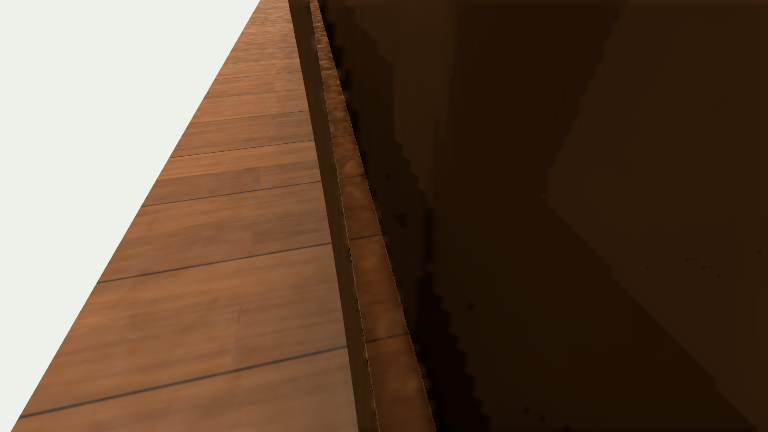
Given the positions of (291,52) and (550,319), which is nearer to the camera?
(550,319)

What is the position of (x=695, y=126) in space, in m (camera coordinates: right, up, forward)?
(0.069, 0.020, 0.066)

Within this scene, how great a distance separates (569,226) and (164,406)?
1.951 ft

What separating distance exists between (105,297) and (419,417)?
0.63m

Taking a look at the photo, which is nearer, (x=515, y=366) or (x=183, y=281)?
(x=515, y=366)

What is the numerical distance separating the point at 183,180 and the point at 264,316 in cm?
55.9

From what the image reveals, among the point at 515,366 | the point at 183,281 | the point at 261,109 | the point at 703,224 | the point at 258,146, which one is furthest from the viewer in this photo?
the point at 261,109

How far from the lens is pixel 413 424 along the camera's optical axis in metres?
0.42

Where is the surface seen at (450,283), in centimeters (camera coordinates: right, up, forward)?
(5.6, -5.7, 25.2)

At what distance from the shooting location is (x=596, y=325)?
0.336 feet

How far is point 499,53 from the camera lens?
13.2 cm

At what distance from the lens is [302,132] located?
105.4cm

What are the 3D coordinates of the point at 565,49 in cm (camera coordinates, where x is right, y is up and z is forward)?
(5.9, 5.4, 9.7)

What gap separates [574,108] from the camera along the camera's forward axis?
9.7cm

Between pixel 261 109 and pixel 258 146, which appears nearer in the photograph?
pixel 258 146

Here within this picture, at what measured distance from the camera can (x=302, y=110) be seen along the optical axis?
1.18 meters

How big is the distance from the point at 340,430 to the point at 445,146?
0.42m

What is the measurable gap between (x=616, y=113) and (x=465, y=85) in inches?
3.88

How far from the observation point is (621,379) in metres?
0.10

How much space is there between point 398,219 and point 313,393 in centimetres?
29.6

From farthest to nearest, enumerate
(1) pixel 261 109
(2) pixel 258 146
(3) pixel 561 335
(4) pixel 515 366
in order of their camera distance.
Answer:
(1) pixel 261 109 > (2) pixel 258 146 > (4) pixel 515 366 > (3) pixel 561 335

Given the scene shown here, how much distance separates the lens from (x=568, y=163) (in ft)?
0.34

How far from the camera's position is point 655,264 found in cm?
7.9
